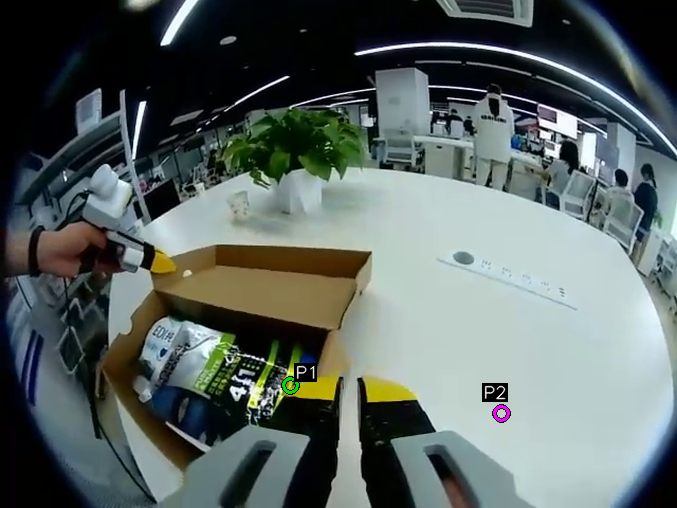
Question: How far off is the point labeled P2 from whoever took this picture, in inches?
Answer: Around 6 inches

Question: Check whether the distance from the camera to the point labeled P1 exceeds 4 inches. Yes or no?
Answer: Yes

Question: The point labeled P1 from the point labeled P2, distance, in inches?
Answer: Around 8 inches

